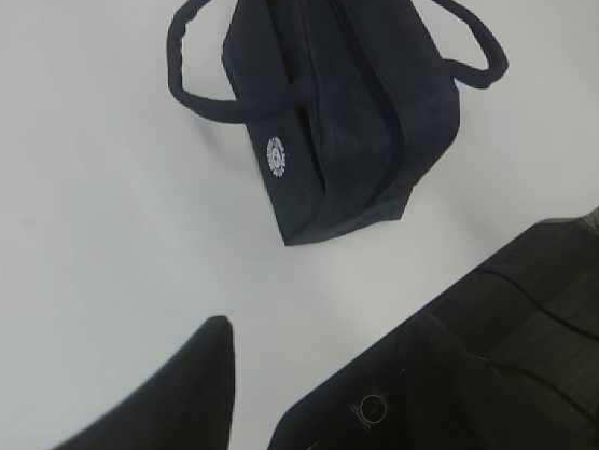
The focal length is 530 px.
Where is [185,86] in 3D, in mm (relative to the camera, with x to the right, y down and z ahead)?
(-116, -141, 542)

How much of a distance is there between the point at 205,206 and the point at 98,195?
0.322ft

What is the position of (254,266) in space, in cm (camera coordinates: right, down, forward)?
(-4.2, 3.8, 50.0)

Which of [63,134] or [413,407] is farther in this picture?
[63,134]

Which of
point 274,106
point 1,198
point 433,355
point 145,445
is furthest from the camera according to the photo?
point 1,198

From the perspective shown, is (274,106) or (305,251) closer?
(274,106)

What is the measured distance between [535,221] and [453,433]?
51.0 cm

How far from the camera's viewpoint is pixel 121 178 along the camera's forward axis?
1.670 feet

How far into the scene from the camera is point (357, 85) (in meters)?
0.356

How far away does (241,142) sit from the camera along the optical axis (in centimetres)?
53.3

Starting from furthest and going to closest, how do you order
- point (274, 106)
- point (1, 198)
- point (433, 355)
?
1. point (1, 198)
2. point (274, 106)
3. point (433, 355)

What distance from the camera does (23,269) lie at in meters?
0.476

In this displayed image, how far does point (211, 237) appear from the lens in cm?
50.3

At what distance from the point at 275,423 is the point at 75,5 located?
459mm

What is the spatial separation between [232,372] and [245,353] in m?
0.364

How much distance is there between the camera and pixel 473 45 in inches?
23.31

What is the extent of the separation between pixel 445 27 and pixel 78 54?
1.297ft

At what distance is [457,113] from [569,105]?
0.303 m

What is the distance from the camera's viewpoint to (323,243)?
0.515 metres

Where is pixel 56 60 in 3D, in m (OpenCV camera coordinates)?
(-0.242, -0.163, 0.535)

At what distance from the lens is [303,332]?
0.488 metres

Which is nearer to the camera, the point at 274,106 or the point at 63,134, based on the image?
the point at 274,106

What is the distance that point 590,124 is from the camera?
58.6 cm
